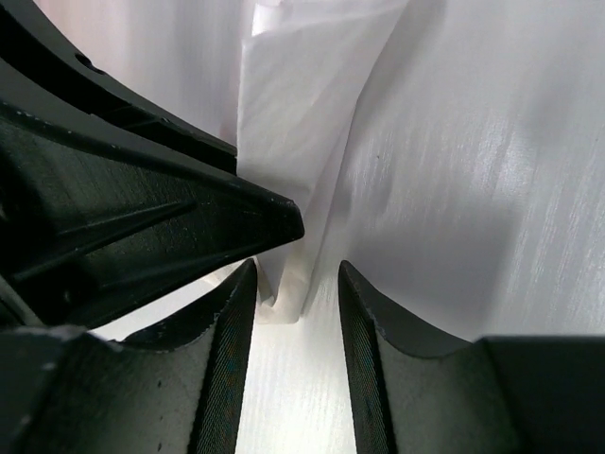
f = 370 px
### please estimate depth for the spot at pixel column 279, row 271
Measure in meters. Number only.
0.153

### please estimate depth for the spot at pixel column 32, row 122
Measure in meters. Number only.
0.081

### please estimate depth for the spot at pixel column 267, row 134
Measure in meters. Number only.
0.130

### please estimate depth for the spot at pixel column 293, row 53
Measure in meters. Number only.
0.129

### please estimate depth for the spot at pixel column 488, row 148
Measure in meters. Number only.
0.113

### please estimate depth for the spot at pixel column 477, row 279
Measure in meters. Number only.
0.121

